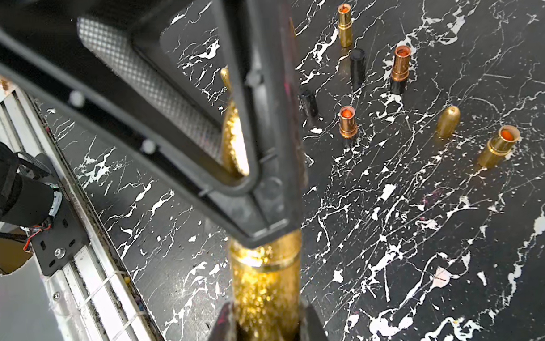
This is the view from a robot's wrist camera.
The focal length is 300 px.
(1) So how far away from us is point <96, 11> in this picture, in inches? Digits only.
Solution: 2.4
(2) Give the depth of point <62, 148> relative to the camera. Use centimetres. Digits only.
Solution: 51.2
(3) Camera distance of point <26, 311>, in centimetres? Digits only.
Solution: 41.5
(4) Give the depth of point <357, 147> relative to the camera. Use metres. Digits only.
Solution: 0.373
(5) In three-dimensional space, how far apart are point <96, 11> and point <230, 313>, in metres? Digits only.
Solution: 0.076
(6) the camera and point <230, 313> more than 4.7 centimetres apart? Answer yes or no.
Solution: yes
